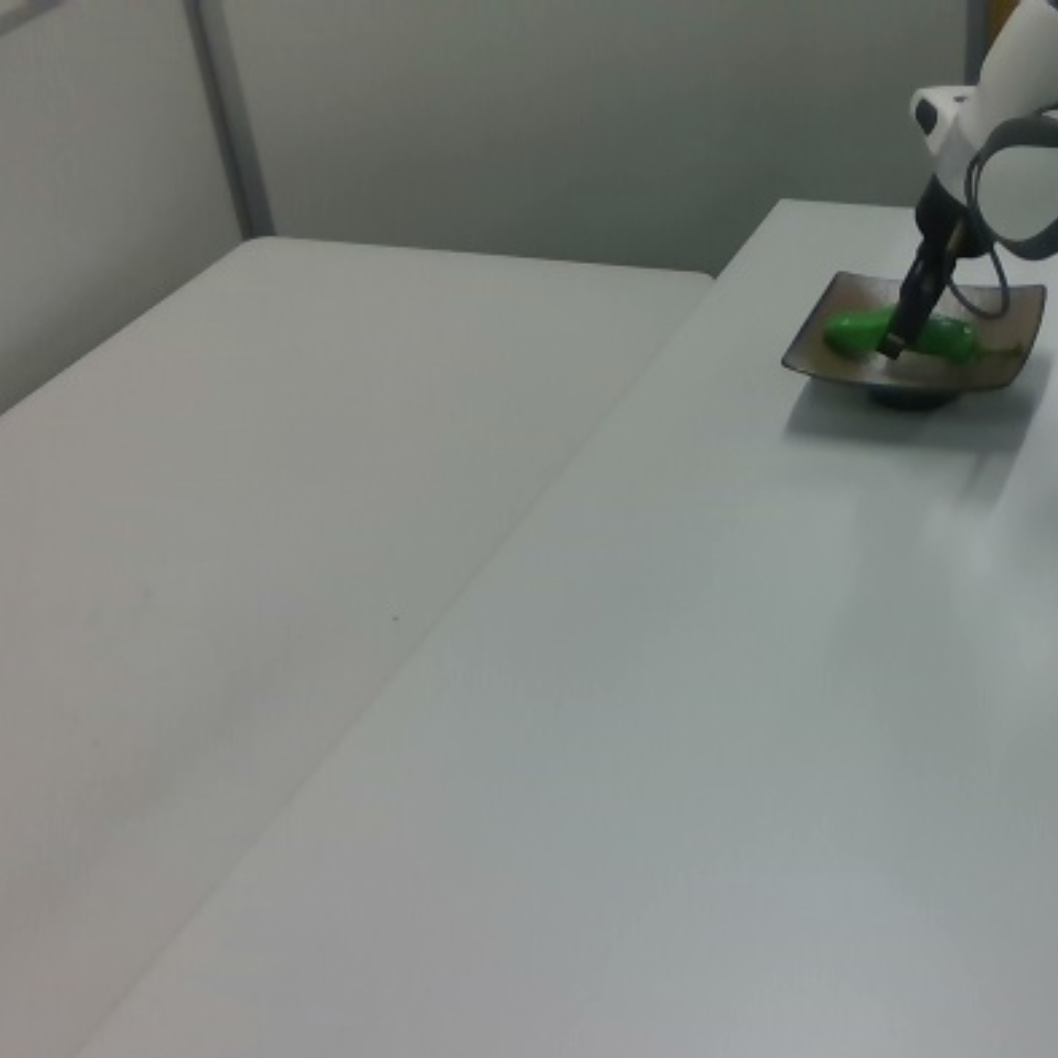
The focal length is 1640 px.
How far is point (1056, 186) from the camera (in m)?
1.16
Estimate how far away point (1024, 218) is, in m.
1.18
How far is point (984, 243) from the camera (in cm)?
137.2
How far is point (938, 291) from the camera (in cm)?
137.7
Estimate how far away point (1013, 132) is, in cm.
117.9
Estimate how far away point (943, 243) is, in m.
1.37
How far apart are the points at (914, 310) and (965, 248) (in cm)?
6.6
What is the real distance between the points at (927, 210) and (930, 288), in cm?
6.4
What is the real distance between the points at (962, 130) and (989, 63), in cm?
5.9
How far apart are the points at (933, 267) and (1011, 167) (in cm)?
22.0
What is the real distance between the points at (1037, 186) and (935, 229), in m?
0.21
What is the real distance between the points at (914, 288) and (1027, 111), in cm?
18.1
